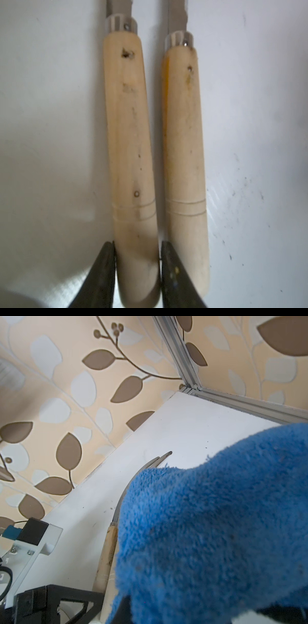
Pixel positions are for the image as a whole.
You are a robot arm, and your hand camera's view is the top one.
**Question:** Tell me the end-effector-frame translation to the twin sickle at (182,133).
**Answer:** right: 0.9 inches, up: 2.2 inches, forward: 1.0 inches

